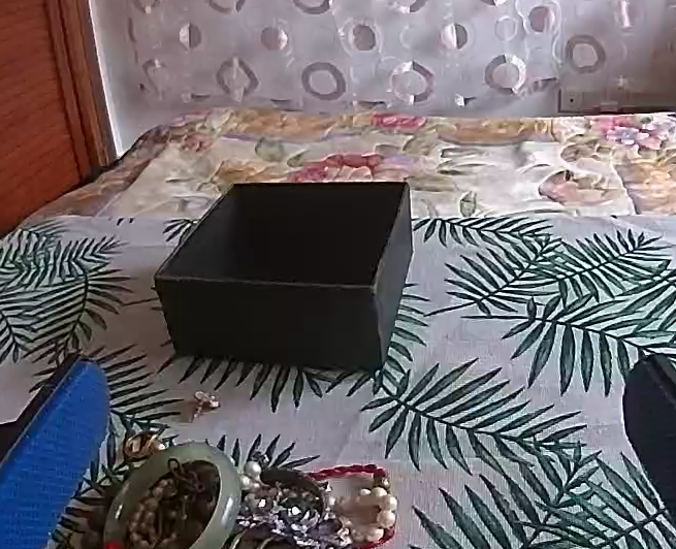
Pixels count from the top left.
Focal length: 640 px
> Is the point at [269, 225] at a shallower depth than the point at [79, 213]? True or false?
True.
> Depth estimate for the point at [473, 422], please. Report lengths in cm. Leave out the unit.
30.6
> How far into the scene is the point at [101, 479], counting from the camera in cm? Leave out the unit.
29.7
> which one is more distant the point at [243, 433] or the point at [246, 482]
point at [243, 433]
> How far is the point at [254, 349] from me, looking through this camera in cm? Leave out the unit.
35.9
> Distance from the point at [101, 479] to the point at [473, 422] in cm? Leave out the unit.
18.8
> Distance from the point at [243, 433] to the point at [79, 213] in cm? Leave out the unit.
95.5
